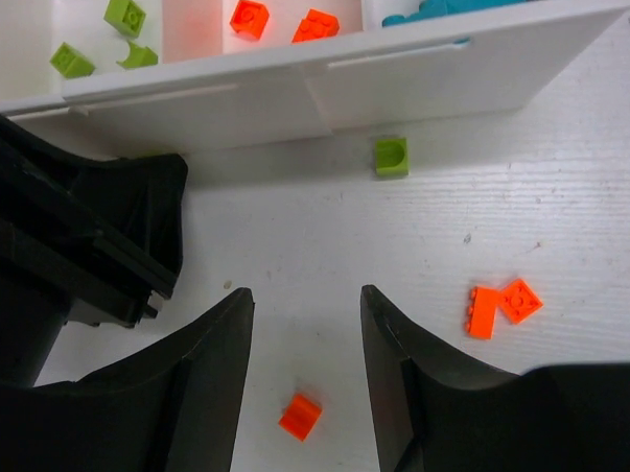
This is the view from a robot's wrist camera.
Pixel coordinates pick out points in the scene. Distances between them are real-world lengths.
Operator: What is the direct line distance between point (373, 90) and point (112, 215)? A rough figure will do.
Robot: Around 122 mm.
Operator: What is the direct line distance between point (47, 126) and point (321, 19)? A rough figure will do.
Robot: Around 141 mm.
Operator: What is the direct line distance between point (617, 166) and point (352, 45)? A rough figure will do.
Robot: Around 148 mm.
